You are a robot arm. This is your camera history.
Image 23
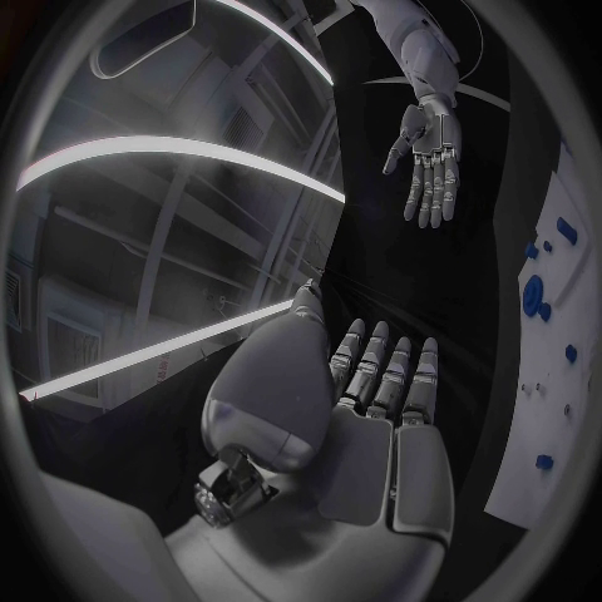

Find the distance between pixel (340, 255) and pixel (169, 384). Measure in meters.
1.38

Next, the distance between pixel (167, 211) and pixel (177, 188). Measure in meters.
0.19

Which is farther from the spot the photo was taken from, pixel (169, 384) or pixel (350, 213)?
pixel (350, 213)

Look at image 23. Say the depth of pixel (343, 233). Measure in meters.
1.45

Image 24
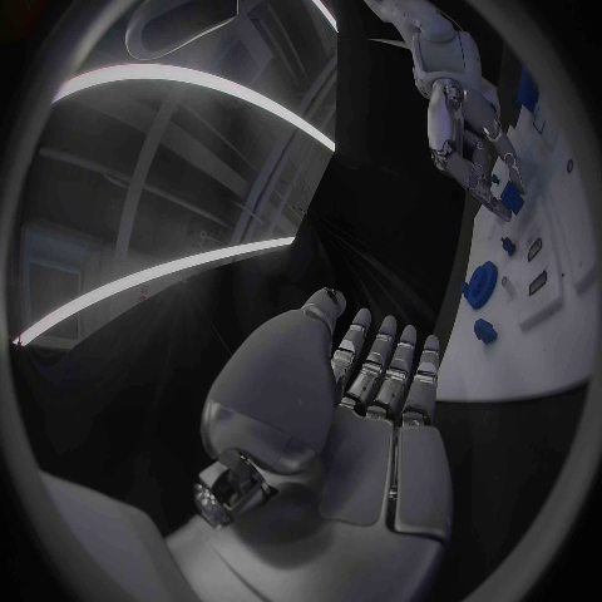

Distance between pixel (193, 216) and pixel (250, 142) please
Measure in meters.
1.07

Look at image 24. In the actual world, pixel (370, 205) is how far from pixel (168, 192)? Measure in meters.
2.00

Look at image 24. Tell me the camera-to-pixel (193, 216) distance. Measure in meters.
1.79

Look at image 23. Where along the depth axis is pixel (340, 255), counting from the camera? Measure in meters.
1.44

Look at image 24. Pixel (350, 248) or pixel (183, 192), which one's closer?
pixel (350, 248)

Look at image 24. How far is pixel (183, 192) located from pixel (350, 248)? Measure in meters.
1.85

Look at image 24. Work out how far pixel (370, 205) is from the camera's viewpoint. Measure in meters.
1.17

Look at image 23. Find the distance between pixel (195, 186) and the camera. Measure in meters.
1.42

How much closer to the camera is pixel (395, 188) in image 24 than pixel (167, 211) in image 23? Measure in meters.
0.18

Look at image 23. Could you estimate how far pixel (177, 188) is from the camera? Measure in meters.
1.22

